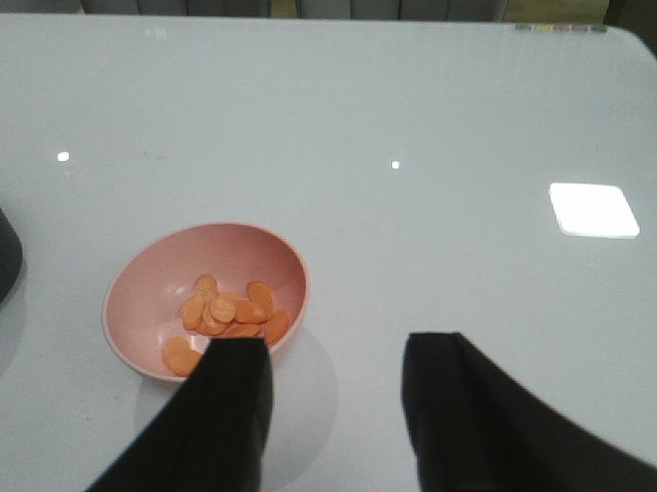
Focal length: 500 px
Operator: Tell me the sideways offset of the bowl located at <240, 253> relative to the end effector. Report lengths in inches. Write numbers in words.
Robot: left: three inches
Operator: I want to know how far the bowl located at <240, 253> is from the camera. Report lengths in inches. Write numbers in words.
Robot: fifteen inches
